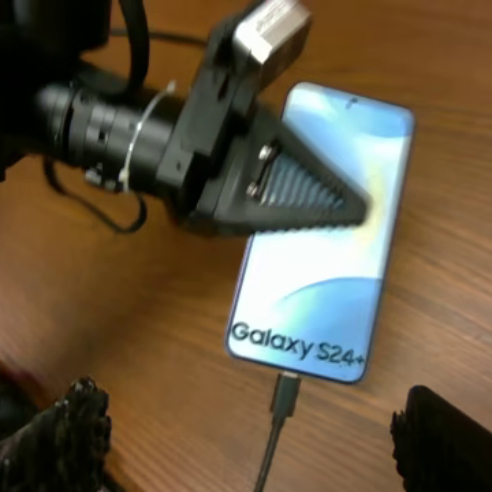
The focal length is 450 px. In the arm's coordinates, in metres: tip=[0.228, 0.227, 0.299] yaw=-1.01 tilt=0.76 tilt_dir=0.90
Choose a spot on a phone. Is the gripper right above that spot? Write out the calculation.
Phone: pixel (302, 319)
Going straight down, the gripper lands at: (345, 388)
Error right in the picture ≈ -0.019 m
Error up in the picture ≈ 0.034 m
Picture right, in the arm's axes = (cos(yaw), sin(yaw)) = (cos(-1.01), sin(-1.01)) = (0.532, -0.847)
Picture up, in the arm's axes = (-sin(yaw), cos(yaw)) = (0.847, 0.532)
Move = error right * picture right + error up * picture up = -0.019 * (0.532, -0.847) + 0.034 * (0.847, 0.532) = (0.019, 0.034) m
Goal = tip + move = (0.228, 0.227) + (0.019, 0.034) = (0.247, 0.261) m
Distance to move = sqrt(0.019^2 + 0.034^2) = 0.039 m
Lined up (within 0.02 m)? 0.039 >= 0.02, so no
